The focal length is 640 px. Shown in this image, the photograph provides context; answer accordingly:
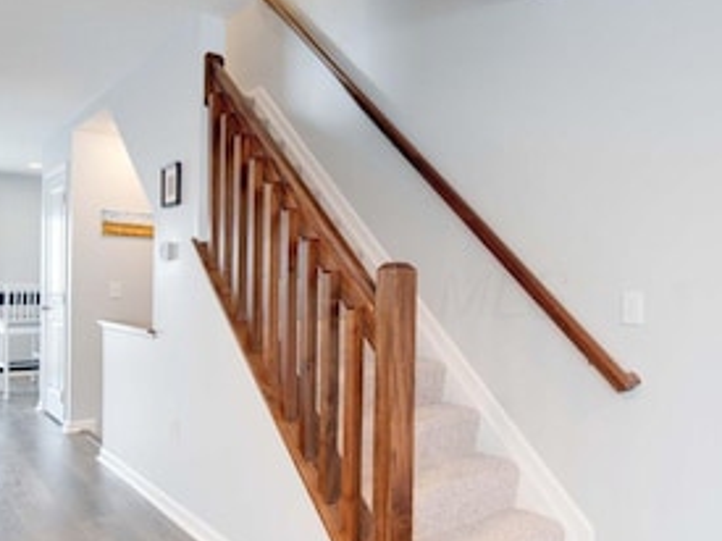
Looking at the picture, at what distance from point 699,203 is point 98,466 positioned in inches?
140

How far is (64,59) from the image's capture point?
3.66 m

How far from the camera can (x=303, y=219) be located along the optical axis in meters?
2.22

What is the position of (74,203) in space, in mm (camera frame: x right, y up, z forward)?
(-2071, 474, 4842)

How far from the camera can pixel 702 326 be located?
6.59 ft

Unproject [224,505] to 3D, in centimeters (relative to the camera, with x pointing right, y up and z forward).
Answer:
(-54, -96, 260)

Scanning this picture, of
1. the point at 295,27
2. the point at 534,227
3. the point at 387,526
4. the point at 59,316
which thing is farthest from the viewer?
the point at 59,316

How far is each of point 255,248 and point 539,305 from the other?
3.75 ft

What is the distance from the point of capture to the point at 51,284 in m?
5.74

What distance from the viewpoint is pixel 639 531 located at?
7.06 ft

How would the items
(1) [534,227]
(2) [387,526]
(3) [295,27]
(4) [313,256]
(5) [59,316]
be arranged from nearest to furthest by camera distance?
(2) [387,526] < (4) [313,256] < (1) [534,227] < (3) [295,27] < (5) [59,316]

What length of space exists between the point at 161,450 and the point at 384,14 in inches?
99.6

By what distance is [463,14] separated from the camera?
2961 mm

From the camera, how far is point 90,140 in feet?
16.2

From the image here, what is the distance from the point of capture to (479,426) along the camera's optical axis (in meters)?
2.71

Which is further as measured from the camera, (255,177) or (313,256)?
(255,177)

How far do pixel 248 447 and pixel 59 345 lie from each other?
3486mm

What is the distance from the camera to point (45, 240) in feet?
19.4

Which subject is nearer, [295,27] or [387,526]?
[387,526]

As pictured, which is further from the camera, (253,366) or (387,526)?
(253,366)

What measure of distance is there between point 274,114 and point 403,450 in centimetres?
288

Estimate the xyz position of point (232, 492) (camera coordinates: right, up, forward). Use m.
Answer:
(-0.50, -0.89, 2.55)

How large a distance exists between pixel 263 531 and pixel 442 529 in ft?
2.15
